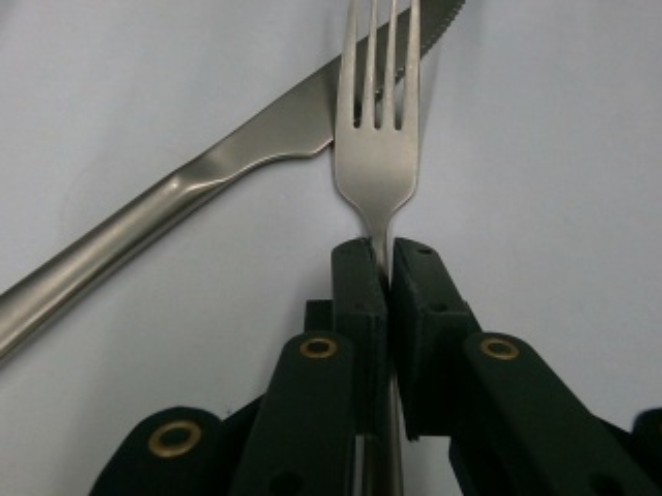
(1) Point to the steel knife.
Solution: <214, 172>
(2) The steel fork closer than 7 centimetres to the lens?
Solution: No
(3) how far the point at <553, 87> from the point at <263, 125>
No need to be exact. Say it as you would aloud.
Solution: Nine centimetres
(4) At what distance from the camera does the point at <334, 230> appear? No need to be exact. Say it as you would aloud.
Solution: Twelve centimetres
